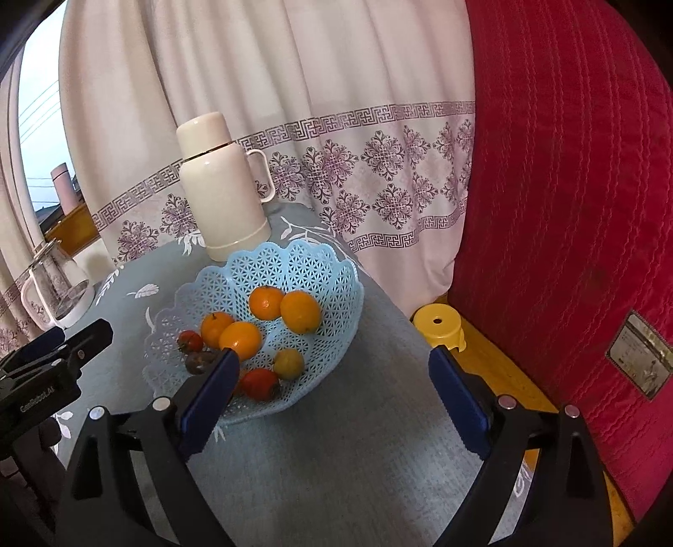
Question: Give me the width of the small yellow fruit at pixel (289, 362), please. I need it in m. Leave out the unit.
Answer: 0.027

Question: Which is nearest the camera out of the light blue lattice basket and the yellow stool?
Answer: light blue lattice basket

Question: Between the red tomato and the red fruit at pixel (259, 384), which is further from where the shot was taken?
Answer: red tomato

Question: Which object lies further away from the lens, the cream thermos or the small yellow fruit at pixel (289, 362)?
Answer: cream thermos

